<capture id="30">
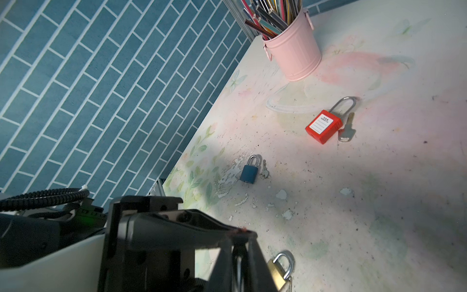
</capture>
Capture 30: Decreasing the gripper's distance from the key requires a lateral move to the right.
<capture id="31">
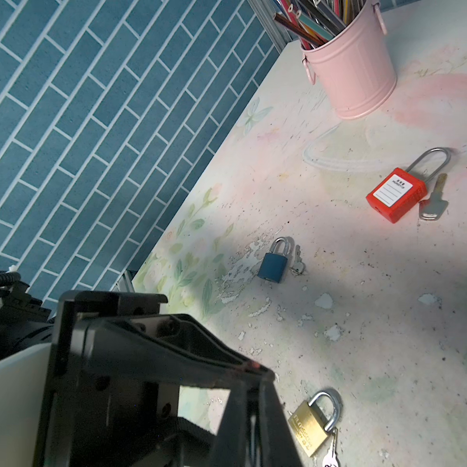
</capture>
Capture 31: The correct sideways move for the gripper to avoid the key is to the left.
